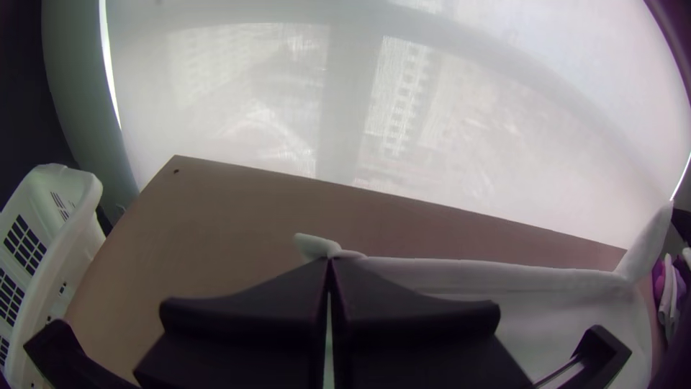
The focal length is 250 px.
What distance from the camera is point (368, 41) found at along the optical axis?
30.4cm

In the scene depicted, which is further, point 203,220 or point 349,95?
point 349,95

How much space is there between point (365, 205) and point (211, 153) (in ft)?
1.248

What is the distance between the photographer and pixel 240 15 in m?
0.285

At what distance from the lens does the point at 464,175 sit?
1.364 feet

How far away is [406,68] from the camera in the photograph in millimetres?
321

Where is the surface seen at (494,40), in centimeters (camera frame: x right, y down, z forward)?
(25.6, -24.4, 25.7)

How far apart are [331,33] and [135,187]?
0.691 metres

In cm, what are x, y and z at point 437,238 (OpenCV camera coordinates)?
(9.6, 3.4, 20.0)

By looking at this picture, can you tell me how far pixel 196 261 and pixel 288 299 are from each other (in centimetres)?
14.0

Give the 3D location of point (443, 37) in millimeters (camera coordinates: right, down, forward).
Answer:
(170, -237, 279)

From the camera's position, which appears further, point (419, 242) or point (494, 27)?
point (494, 27)

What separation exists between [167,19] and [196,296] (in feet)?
1.439

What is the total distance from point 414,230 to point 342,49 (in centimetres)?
27.6

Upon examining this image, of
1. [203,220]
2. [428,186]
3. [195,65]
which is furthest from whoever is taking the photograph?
[428,186]

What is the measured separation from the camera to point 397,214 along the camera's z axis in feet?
0.711

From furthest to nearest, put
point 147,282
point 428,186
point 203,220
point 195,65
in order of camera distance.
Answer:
point 428,186, point 195,65, point 203,220, point 147,282

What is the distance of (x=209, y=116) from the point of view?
15.99 inches

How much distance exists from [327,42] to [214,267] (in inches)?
12.84

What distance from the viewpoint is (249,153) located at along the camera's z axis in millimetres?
452

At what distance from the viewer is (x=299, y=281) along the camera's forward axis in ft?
0.236

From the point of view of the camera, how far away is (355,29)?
0.294 meters

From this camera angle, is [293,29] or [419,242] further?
[293,29]
